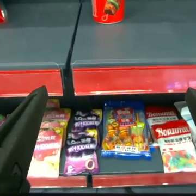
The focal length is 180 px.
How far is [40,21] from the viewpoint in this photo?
1.285 ft

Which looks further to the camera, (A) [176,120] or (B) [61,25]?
(A) [176,120]

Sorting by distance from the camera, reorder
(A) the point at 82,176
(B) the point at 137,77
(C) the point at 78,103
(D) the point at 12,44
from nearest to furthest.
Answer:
(B) the point at 137,77 → (D) the point at 12,44 → (A) the point at 82,176 → (C) the point at 78,103

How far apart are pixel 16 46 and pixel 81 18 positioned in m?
0.155

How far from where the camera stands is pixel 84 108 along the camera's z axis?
729mm

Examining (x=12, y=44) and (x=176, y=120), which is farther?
(x=176, y=120)

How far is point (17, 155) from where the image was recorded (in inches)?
3.13

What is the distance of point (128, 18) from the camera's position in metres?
0.378

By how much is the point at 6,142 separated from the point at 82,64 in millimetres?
192

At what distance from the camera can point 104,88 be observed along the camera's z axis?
26.5 cm

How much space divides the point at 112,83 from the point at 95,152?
1.235 feet

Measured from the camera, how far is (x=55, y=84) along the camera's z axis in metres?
0.269

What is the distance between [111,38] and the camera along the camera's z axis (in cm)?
31.3

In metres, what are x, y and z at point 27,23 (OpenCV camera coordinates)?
(-0.150, -0.159, 0.389)

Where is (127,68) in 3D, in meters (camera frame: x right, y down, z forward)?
(0.043, -0.041, 0.255)

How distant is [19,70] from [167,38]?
24.8 cm

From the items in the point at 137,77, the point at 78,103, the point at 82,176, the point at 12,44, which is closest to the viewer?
the point at 137,77

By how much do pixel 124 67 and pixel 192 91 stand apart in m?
0.142

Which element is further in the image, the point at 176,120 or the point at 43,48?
the point at 176,120

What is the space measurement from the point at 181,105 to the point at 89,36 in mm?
511

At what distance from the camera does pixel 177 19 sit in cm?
36.6

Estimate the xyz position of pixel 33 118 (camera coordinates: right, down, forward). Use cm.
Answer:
(-3.6, 1.2, 10.1)

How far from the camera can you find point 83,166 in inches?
21.68
